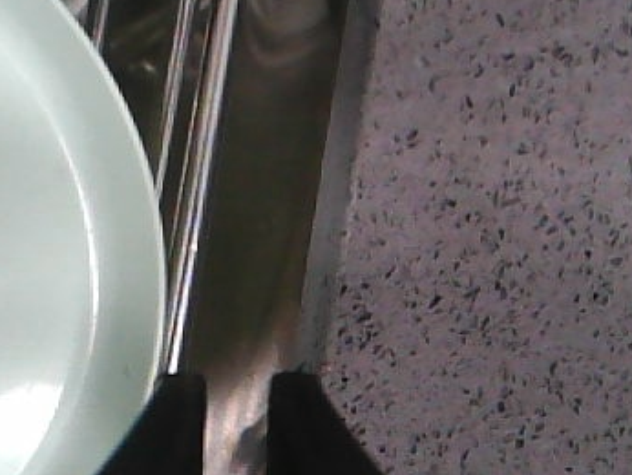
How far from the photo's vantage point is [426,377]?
19.4 centimetres

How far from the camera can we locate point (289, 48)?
0.615 feet

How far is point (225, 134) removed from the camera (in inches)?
7.70

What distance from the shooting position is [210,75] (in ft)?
0.64

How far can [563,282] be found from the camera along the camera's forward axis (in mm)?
210

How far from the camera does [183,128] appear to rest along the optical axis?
7.89 inches

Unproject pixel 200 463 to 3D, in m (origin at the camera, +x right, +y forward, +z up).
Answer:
(-0.013, 0.102, -0.025)

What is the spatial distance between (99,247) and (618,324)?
11.9 centimetres

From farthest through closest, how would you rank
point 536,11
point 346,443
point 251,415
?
point 536,11
point 251,415
point 346,443

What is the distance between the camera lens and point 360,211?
0.19 metres

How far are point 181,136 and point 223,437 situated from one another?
0.07 meters

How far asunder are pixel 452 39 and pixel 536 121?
0.091 ft

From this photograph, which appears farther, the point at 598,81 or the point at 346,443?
the point at 598,81

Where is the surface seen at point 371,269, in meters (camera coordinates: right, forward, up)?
(0.011, 0.188, -0.007)

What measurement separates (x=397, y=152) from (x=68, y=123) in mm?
68

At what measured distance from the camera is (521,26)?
204mm

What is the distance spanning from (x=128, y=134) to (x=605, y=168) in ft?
0.36

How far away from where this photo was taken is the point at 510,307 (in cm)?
20.3

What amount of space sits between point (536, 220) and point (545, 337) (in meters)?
0.03

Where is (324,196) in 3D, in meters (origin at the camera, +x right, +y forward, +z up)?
(0.002, 0.184, 0.008)

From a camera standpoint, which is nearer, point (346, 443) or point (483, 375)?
point (346, 443)

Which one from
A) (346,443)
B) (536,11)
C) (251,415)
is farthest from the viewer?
(536,11)
